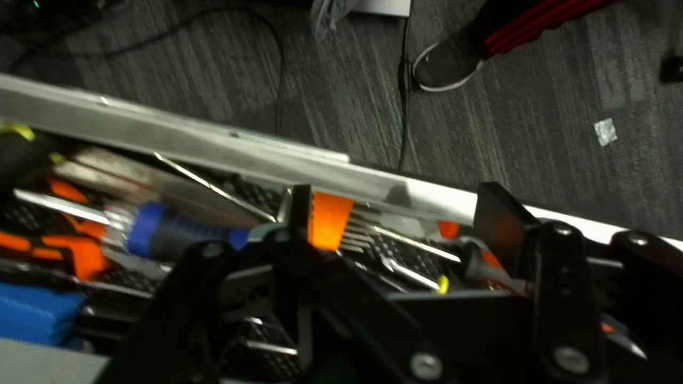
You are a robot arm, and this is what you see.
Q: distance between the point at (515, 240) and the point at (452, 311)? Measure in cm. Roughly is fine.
5 centimeters

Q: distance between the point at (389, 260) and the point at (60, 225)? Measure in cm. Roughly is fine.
21 centimeters

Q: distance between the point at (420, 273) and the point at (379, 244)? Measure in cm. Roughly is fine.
3 centimeters

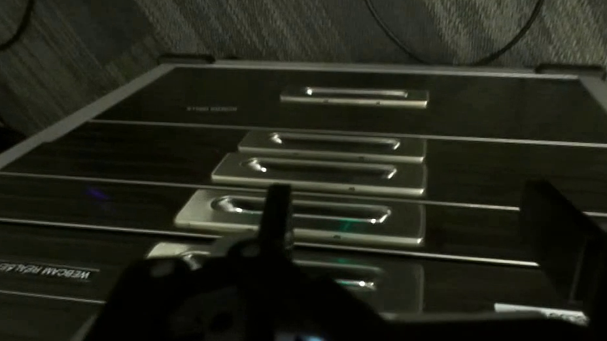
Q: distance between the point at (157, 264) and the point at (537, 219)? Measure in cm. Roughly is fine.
12 centimeters

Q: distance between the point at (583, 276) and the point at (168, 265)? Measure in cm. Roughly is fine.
11 centimeters

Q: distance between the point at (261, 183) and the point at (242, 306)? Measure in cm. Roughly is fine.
39 centimeters

